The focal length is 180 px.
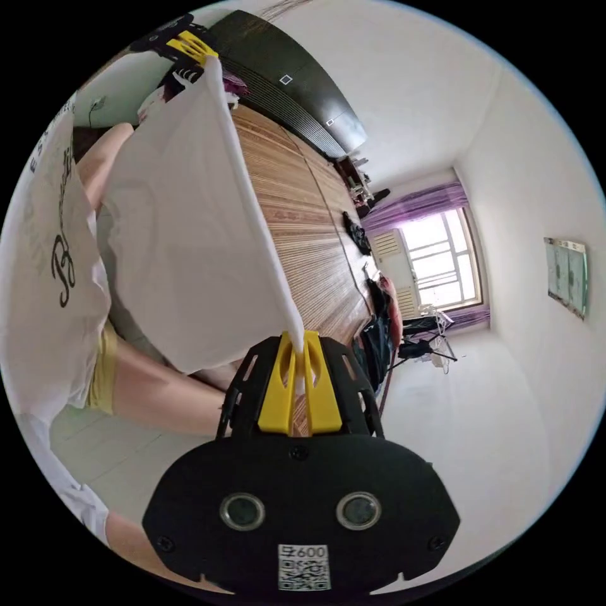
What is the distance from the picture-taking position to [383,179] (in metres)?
3.060

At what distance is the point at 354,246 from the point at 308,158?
879mm

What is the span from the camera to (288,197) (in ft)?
2.668

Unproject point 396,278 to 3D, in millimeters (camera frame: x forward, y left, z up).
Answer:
(4394, -2559, 870)

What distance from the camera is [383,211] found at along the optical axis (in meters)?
3.783

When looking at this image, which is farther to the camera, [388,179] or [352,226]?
[388,179]

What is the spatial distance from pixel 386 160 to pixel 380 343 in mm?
3266

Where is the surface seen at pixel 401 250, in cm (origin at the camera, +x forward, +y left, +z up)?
(409.8, -258.6, 154.8)

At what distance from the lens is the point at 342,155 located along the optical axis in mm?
1909

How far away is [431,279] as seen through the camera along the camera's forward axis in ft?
13.031

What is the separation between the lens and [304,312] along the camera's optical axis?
72.3cm

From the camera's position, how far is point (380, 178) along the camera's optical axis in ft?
9.756

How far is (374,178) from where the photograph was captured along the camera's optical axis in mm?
2995

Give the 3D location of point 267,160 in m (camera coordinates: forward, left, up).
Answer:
(0.727, 0.183, 0.781)

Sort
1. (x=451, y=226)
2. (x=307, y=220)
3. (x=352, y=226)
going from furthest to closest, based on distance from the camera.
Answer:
1. (x=451, y=226)
2. (x=352, y=226)
3. (x=307, y=220)

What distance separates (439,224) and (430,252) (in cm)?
78.4

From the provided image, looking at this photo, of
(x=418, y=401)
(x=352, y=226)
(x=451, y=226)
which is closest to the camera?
(x=352, y=226)

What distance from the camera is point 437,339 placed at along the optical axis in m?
2.822

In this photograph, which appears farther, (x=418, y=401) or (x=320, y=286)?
(x=418, y=401)

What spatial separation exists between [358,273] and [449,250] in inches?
162.31

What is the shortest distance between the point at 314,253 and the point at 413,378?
11.714ft

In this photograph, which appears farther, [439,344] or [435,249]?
[435,249]

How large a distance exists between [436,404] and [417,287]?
9.990 feet
